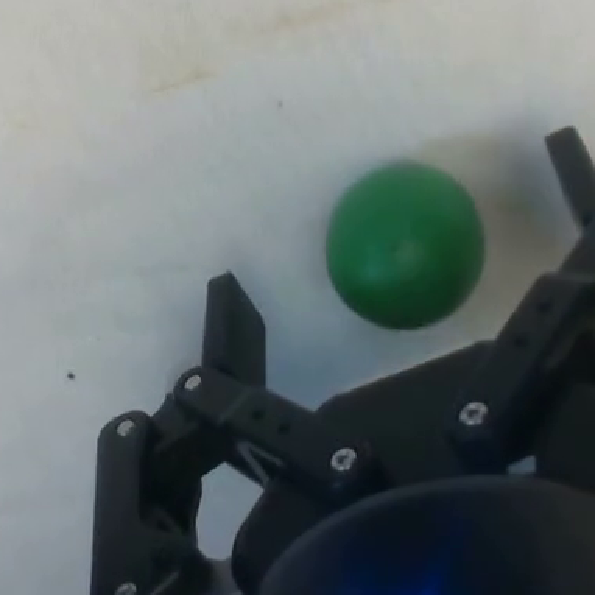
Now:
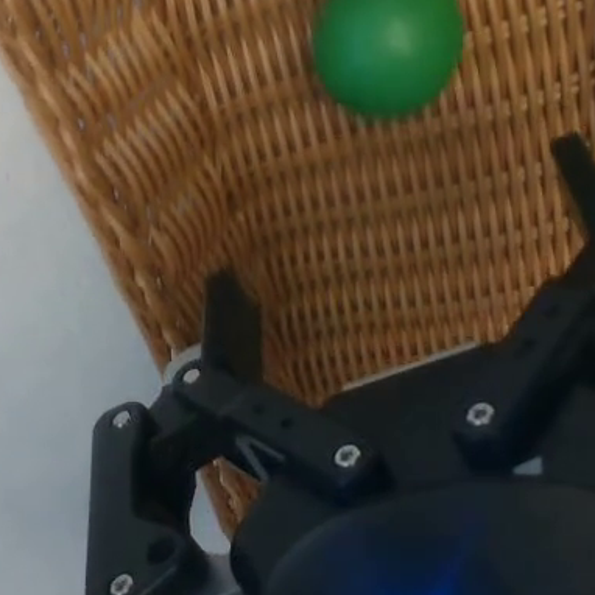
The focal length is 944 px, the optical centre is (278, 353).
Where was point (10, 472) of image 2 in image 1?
out of view
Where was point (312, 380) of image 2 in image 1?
out of view
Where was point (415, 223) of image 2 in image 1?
out of view
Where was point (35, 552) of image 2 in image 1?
out of view
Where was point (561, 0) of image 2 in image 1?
out of view
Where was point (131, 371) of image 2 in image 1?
out of view
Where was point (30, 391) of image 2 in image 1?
out of view
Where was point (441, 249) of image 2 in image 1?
out of view
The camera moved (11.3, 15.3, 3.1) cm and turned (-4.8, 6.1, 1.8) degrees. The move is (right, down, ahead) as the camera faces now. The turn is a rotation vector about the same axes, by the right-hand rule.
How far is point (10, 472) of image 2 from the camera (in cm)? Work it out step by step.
In image 1: out of view, so can't triangulate
Depth ≈ 46.6 cm
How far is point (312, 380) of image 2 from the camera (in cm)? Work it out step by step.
In image 1: out of view, so can't triangulate
Depth ≈ 39.4 cm
